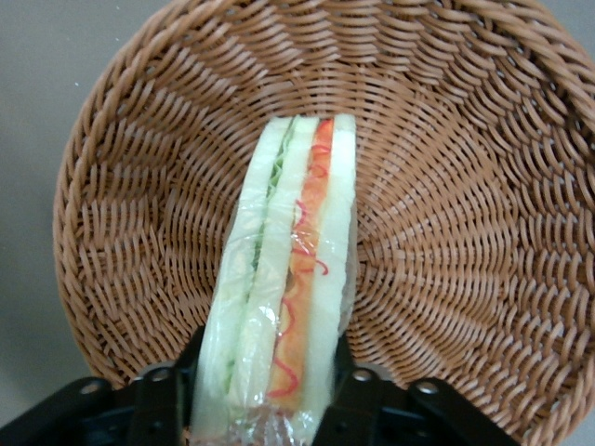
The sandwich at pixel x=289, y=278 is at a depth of 139mm.
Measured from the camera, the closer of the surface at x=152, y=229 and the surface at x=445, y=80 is the surface at x=445, y=80.
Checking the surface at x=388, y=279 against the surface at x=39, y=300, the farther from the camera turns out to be the surface at x=39, y=300.
